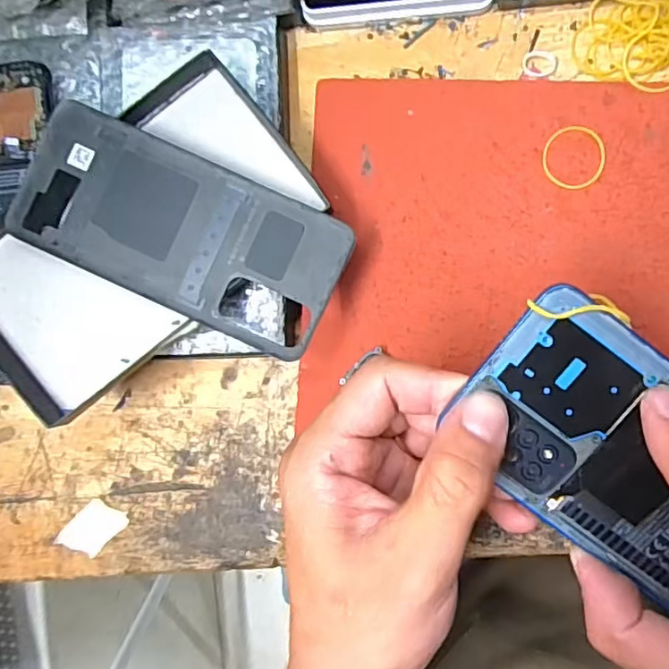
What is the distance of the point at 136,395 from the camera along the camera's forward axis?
13.73 inches

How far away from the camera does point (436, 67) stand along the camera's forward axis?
296mm

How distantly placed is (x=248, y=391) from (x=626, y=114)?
24.0 centimetres

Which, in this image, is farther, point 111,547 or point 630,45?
point 111,547

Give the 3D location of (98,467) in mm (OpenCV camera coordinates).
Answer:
(-127, 73, 354)

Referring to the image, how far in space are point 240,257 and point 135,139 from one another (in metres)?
0.08

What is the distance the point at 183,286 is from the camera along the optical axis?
291mm

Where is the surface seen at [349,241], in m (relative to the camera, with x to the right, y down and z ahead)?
(0.009, -0.044, 0.278)

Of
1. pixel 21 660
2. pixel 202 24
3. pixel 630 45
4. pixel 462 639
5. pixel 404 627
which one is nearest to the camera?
pixel 404 627

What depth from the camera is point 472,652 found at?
32.9cm

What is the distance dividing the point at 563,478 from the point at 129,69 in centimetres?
28.5

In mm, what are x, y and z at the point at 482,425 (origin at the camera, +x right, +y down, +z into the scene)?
(49, 29, 186)

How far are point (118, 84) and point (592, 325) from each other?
10.50 inches

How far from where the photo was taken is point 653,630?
0.606 ft

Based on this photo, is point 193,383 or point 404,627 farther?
point 193,383

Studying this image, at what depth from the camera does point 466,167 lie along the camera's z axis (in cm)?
28.8

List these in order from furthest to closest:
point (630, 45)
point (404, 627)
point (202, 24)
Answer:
point (202, 24), point (630, 45), point (404, 627)

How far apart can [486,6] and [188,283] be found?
7.90 inches

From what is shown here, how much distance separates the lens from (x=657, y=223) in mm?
261

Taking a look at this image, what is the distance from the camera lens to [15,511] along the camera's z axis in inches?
14.46

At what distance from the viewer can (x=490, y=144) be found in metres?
0.28

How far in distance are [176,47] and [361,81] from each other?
0.09m

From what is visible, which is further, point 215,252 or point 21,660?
point 21,660
